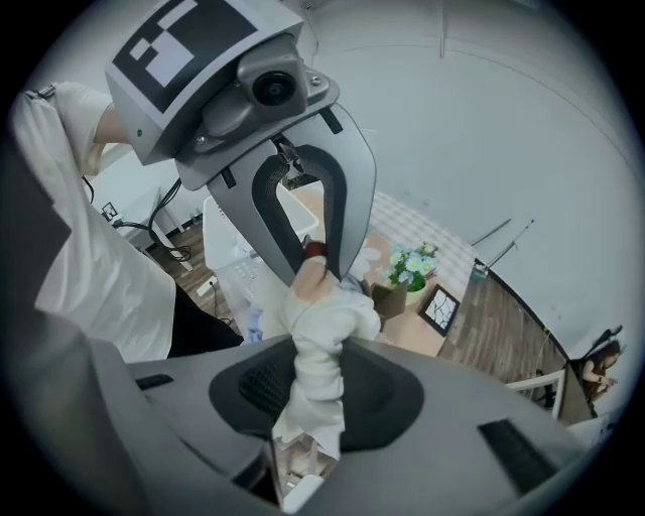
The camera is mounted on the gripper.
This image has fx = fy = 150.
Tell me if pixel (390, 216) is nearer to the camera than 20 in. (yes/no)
no
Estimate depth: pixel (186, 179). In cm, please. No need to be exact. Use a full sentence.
From the viewpoint of this photo, pixel (186, 179) is 9 cm away.
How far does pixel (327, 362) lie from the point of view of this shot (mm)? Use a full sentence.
Pixel (327, 362) appears at a camera distance of 70 mm.
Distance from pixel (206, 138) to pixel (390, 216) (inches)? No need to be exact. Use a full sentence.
The real-world distance between pixel (390, 216) and pixel (206, 138) is approximately 30 in.
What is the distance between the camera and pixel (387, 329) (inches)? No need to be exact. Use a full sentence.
The distance between the lens and pixel (387, 329) is 15 in.
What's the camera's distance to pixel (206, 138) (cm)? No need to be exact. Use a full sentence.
Measured from the camera, pixel (206, 138) is 8 cm away.
